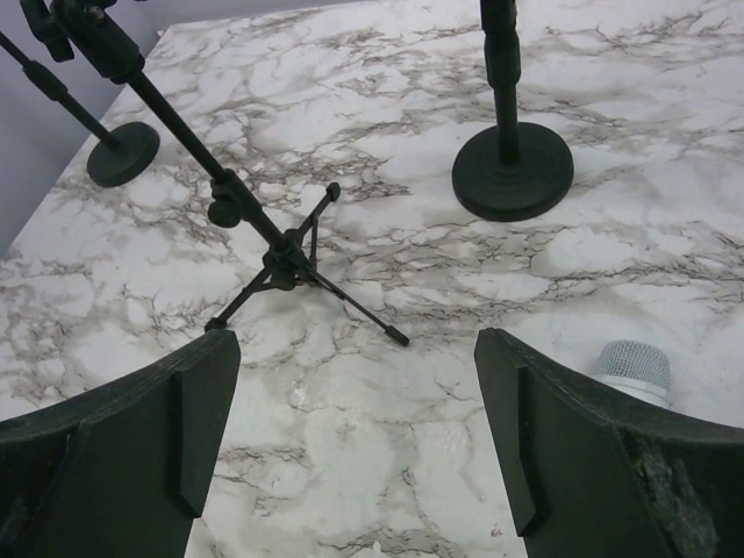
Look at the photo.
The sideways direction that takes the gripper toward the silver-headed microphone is right.
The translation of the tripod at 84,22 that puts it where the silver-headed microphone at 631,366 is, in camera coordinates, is 0.293 meters right, 0.172 meters down and 0.074 meters forward.
